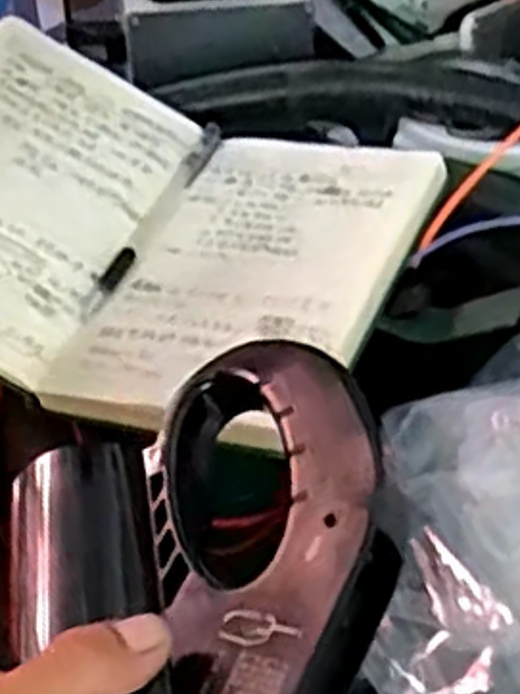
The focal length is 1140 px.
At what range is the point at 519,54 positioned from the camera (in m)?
0.805

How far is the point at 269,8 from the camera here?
2.417 feet

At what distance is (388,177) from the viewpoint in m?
0.614

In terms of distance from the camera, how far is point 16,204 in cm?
60.8

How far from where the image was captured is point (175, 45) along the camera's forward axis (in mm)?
746

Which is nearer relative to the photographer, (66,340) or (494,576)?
(494,576)

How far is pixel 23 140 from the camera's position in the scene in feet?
2.073

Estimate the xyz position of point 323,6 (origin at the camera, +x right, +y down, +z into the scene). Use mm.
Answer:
(49, -261, 899)

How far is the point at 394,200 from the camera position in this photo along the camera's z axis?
0.593 meters

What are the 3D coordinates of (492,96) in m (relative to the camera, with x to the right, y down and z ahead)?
(0.146, -0.157, 0.732)

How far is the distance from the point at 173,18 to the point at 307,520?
461 mm

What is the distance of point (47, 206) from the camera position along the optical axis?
617mm

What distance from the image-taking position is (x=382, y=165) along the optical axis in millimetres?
626

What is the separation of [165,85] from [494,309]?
12.76 inches

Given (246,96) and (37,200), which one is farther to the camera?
(246,96)

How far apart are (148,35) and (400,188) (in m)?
0.228

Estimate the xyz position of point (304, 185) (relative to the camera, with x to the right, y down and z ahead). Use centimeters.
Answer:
(2.4, -8.7, 62.7)

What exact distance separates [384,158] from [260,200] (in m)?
0.072

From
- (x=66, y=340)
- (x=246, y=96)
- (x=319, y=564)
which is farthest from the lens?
(x=246, y=96)

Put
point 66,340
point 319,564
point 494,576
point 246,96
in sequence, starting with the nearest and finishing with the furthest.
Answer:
point 319,564, point 494,576, point 66,340, point 246,96

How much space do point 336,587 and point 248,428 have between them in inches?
6.44

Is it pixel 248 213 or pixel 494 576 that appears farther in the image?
pixel 248 213
